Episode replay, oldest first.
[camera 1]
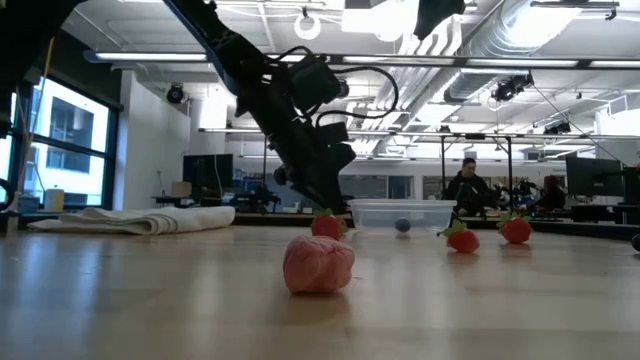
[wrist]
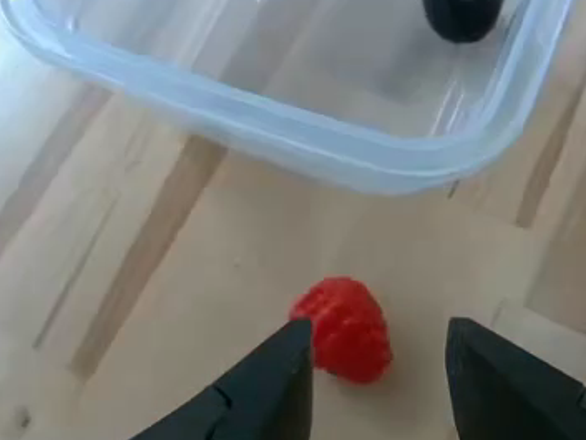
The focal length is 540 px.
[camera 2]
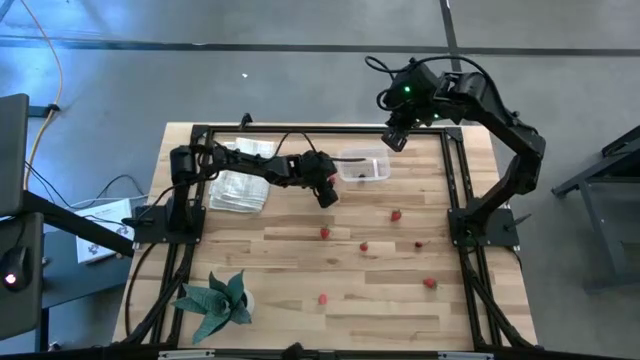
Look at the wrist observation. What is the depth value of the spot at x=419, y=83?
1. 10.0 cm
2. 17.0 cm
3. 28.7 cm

2

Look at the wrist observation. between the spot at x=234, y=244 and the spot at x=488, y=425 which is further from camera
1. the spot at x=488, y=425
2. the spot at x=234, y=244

2

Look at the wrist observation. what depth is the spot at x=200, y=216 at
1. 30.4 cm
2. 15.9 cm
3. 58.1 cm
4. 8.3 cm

2

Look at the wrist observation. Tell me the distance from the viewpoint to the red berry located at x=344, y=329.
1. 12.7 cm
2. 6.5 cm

1

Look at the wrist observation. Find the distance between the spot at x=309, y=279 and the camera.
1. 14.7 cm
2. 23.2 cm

1

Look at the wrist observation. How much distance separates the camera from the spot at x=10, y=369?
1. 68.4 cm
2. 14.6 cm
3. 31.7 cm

2

